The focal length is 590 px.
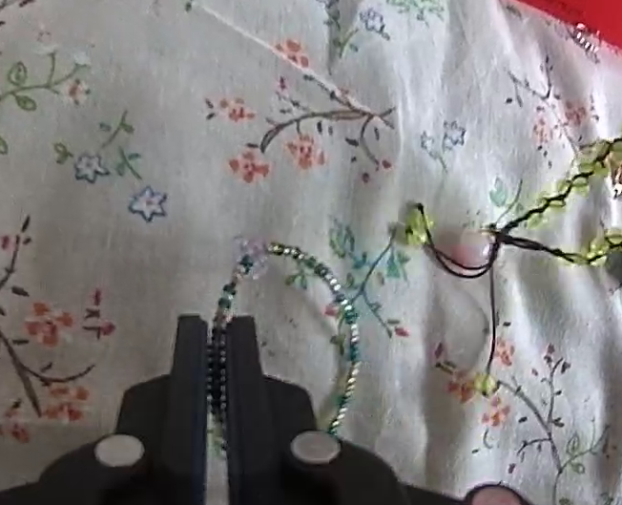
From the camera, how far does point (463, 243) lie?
0.625 ft

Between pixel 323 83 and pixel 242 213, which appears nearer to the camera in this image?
pixel 242 213

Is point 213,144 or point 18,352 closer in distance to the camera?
point 18,352

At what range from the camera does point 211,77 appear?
0.17 meters

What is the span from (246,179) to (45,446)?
8.9cm

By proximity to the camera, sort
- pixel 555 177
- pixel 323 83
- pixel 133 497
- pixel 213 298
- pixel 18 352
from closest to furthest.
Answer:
pixel 133 497
pixel 18 352
pixel 213 298
pixel 323 83
pixel 555 177

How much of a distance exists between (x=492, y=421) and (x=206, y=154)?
120mm

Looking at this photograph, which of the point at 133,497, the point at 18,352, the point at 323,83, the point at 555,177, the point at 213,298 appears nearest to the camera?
the point at 133,497

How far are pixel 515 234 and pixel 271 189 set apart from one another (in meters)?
0.09

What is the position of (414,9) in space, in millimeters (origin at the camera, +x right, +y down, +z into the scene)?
(41, -89, 204)

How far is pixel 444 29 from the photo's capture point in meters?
0.21

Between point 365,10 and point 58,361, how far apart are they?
0.15 metres

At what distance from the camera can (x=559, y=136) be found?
221 mm

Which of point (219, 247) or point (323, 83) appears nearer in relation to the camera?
point (219, 247)

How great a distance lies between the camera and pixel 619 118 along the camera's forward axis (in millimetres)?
239

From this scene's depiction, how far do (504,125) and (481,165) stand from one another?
2.2 centimetres

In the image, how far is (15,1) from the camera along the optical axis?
0.15 m

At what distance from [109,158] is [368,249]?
80 mm

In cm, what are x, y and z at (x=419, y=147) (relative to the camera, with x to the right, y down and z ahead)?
(3.6, -3.4, 19.0)

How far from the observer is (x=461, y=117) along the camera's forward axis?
20.2 cm

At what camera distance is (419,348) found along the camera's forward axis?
174mm

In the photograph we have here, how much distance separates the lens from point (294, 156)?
0.17 m

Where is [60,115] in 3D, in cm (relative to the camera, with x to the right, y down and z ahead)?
(-6.8, -3.7, 14.7)
